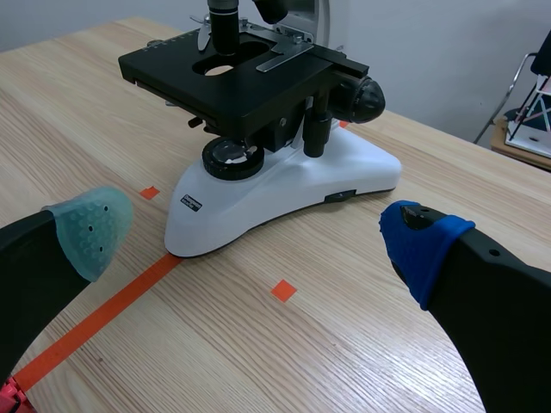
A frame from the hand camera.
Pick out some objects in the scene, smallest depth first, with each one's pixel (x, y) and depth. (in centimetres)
1. white and black microscope: [274, 99]; 24.0 cm
2. orange tape strip: [52, 357]; 28.6 cm
3. orange tape square: [284, 291]; 34.0 cm
4. orange tape square: [149, 194]; 42.4 cm

